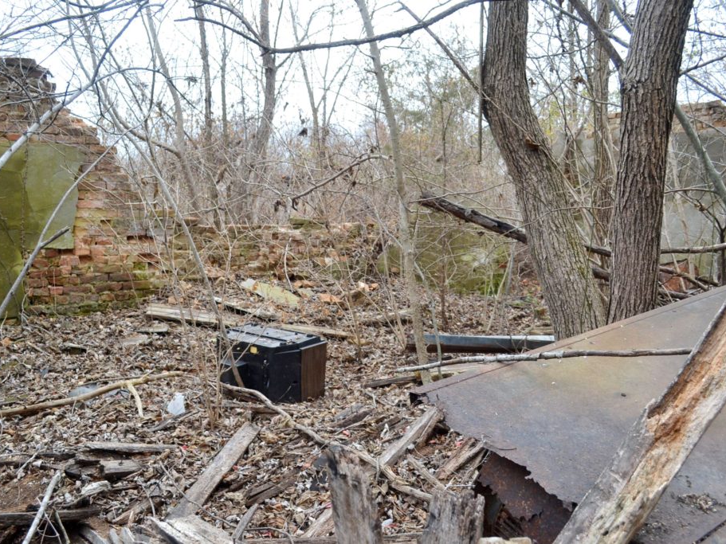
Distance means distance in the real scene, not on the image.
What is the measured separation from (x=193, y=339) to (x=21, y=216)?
2.97 metres

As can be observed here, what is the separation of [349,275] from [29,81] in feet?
15.0

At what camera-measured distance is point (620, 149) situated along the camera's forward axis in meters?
4.03

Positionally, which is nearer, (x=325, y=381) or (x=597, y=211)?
(x=325, y=381)

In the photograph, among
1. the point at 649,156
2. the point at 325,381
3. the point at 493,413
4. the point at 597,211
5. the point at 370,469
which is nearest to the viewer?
the point at 493,413

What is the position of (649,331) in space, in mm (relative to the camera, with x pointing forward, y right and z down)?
(2629, 1360, 284)

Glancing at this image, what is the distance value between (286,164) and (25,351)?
3.41 m

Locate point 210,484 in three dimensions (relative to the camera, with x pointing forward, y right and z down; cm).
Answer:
(335, -95, 132)

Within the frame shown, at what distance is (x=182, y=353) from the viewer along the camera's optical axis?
19.1ft

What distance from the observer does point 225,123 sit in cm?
1110

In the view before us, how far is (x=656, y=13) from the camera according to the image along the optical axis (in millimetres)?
3695

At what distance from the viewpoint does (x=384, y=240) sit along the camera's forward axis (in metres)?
6.11

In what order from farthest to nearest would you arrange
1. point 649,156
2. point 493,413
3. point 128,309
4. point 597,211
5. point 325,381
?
point 128,309
point 597,211
point 325,381
point 649,156
point 493,413

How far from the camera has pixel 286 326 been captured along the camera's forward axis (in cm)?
661

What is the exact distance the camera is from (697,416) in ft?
5.00

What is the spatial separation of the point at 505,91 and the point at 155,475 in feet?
12.6

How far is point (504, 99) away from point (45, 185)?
5.70m

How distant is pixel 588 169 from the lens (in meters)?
7.22

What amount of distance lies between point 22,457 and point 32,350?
100 inches

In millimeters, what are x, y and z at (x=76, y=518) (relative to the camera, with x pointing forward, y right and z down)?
(2993, -1600, 1377)

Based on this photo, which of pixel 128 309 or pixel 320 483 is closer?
pixel 320 483

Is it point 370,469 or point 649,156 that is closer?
point 370,469

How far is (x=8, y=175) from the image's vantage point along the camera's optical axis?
654 cm
